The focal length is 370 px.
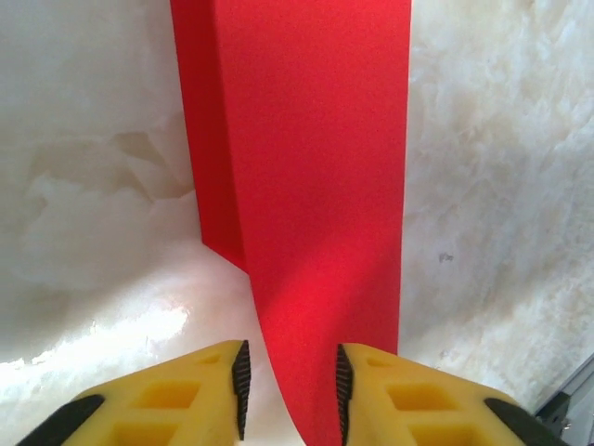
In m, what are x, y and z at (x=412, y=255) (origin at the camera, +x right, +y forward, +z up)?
(0.064, 0.193, -0.016)

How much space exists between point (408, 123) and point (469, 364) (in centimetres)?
19.3

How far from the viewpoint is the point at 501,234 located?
0.250m

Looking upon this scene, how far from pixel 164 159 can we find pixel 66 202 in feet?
0.093

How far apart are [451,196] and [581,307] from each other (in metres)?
0.333

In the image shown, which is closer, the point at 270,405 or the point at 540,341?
the point at 270,405

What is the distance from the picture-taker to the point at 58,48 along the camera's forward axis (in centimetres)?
8.7

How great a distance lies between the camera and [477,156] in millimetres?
210

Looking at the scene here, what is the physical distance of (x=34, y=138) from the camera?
89 millimetres

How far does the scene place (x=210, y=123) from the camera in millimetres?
96

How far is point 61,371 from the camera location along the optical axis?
0.103 m

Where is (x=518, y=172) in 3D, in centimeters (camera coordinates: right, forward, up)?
(15.4, 24.5, 3.6)

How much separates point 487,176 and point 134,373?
221 millimetres

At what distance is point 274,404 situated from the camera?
15.6cm

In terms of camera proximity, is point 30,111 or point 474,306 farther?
point 474,306

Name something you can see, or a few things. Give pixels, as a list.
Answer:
- narrow red band [311,167]

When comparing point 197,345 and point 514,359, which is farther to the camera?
point 514,359

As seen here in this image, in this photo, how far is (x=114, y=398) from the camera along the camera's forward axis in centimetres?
6.3
